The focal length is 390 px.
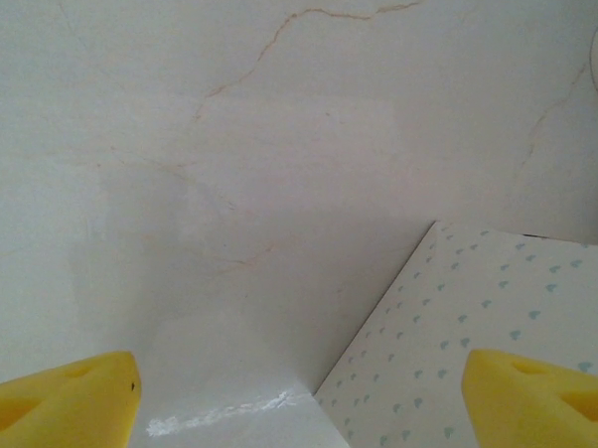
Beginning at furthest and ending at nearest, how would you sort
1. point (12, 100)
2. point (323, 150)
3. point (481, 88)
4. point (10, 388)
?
point (481, 88)
point (323, 150)
point (12, 100)
point (10, 388)

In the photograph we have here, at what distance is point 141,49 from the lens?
15.0 cm

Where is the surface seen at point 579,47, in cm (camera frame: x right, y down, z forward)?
(16.8, -10.6, 23.4)

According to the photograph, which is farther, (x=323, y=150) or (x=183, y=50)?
(x=323, y=150)

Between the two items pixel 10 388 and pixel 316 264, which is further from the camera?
pixel 316 264

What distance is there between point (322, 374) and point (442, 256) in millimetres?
82

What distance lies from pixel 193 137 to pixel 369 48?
0.308ft

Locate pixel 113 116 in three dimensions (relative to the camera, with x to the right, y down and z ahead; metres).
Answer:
(-0.072, -0.041, 0.149)

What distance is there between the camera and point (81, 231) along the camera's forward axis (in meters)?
0.149

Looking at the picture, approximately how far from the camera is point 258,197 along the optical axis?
6.79 inches

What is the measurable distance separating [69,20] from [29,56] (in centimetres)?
1.9

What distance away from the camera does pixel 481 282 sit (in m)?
0.154

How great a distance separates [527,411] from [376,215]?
0.429 feet

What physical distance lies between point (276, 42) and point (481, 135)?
0.122m

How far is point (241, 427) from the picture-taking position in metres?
0.180

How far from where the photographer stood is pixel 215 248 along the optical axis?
16.8 centimetres

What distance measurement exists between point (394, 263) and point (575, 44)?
175 mm

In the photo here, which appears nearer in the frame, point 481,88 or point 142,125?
point 142,125

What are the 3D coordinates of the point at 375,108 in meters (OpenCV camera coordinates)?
(0.037, -0.056, 0.189)

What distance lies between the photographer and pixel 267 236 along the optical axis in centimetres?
17.6

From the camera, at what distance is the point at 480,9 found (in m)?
0.206

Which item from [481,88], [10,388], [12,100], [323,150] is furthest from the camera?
[481,88]

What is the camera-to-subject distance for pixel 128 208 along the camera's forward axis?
0.154 m
